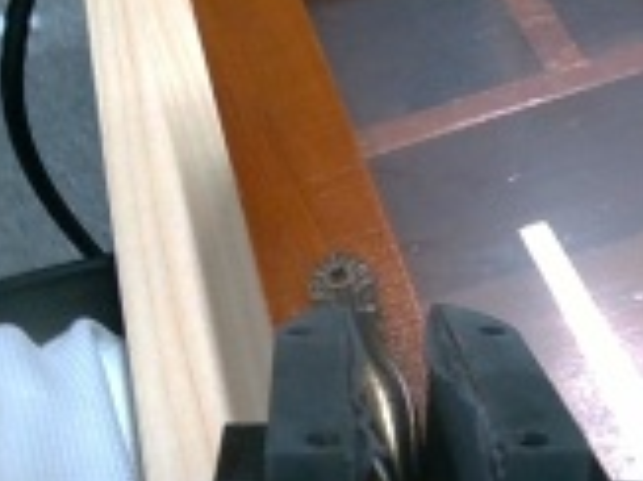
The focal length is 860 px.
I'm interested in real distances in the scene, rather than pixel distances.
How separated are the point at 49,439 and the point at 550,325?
0.175m

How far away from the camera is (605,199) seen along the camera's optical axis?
7.41 inches

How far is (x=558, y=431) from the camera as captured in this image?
0.258 feet

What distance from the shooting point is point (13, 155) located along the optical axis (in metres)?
1.360

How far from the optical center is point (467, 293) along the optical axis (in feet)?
0.589

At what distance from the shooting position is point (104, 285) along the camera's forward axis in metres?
0.413

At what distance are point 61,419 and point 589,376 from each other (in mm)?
183

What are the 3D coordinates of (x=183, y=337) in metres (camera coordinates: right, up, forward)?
(-0.034, -0.024, 0.211)

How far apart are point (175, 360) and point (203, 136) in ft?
0.250

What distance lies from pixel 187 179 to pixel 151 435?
0.261 ft

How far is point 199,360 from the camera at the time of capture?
0.205 meters

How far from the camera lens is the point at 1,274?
1.209 meters

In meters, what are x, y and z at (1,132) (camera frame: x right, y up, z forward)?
(-0.516, 0.173, 1.402)

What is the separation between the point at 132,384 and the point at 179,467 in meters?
0.029

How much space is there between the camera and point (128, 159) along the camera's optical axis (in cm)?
25.5

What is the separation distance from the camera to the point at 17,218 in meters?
1.270

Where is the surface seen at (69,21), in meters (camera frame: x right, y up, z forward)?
(-0.439, 0.378, 1.531)
